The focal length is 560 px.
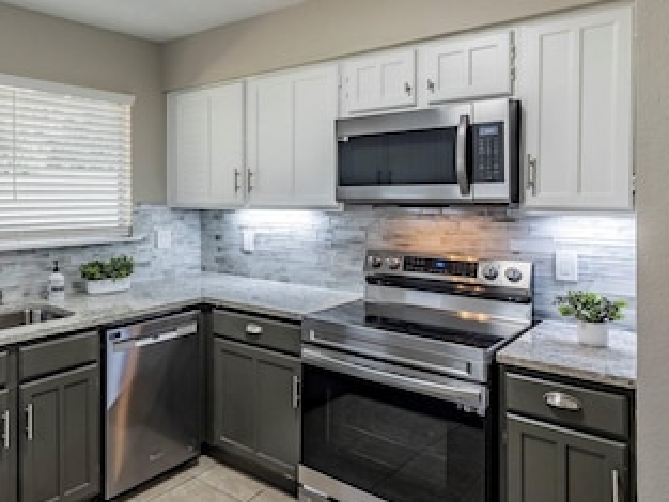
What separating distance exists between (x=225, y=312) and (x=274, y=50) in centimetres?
152

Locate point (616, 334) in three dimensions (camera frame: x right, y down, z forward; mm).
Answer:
(1037, 303, 2540)

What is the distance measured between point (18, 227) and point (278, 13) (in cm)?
191

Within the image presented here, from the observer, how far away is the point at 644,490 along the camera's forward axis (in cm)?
206

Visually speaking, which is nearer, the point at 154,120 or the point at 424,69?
the point at 424,69

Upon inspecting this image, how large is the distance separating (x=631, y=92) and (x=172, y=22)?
7.59 ft

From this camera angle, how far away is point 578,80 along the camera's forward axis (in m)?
2.39

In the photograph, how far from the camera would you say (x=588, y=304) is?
95.6 inches

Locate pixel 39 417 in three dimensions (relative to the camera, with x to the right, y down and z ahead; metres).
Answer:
(-1.29, 0.73, 2.28)

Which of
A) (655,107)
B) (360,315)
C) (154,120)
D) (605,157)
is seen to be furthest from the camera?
(154,120)

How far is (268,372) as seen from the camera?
9.48 feet

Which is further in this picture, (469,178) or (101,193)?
(101,193)

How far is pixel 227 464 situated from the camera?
10.4 feet

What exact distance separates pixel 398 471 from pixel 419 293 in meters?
0.85

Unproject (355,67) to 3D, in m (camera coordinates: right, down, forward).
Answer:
(0.09, -0.95, 2.89)

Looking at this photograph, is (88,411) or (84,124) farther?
(84,124)

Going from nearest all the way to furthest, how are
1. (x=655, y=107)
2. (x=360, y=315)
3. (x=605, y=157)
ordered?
(x=655, y=107) → (x=605, y=157) → (x=360, y=315)

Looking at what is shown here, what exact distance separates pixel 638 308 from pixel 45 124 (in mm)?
2816

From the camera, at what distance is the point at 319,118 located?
119 inches

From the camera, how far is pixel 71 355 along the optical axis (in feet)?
7.88

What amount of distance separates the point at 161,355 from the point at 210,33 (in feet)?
6.59

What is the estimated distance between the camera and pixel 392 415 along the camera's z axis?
2.48 meters

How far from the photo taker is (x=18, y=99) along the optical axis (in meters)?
2.70
